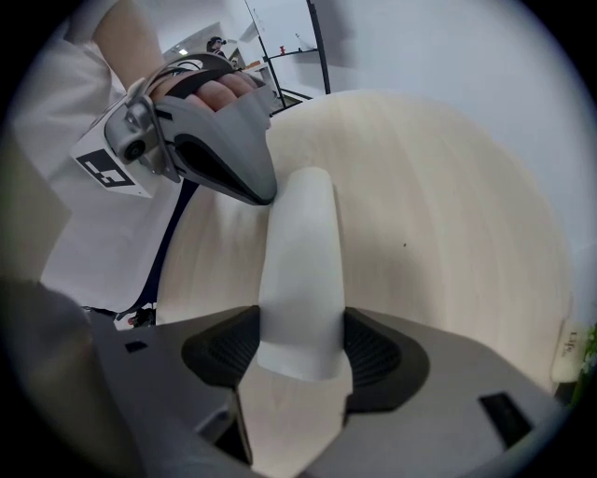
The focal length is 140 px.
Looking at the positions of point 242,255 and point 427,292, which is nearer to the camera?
point 427,292

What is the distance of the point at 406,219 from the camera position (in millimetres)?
116

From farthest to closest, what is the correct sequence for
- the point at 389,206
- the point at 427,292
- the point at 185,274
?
the point at 185,274
the point at 389,206
the point at 427,292

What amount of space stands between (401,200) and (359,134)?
121 millimetres

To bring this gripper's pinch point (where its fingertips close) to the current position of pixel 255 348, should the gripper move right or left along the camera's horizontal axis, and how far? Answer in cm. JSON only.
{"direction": "left", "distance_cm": 2.4}

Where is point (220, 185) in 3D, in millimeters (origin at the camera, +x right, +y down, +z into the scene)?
(-68, -46, 106)

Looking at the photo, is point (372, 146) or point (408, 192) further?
point (372, 146)

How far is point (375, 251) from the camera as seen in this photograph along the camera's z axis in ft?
0.372

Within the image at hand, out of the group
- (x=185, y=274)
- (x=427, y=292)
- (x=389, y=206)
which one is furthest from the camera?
(x=185, y=274)

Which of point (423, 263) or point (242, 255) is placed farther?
point (242, 255)

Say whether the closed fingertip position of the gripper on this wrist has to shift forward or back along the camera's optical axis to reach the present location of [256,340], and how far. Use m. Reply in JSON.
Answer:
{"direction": "back", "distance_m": 0.023}

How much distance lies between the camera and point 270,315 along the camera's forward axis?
0.091 metres

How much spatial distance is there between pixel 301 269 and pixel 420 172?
6.95 inches

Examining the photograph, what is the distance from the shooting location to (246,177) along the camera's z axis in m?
0.098

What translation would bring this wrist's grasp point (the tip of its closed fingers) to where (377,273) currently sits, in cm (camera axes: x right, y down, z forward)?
(7.1, -2.5, 0.1)

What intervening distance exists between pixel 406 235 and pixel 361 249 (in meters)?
0.045

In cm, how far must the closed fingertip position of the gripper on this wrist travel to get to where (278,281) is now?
2.6

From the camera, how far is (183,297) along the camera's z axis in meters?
0.142

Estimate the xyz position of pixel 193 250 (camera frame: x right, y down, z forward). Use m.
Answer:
(-0.142, 0.016, 0.161)

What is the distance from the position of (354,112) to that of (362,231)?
0.235 m

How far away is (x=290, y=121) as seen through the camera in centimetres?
21.6

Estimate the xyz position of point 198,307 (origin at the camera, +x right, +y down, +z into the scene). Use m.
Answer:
(-0.119, 0.080, 0.133)

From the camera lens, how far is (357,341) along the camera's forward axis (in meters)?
0.066

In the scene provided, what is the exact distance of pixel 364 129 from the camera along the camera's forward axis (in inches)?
6.75

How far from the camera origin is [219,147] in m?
0.074

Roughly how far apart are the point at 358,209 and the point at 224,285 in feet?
0.515

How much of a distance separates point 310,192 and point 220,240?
0.389 ft
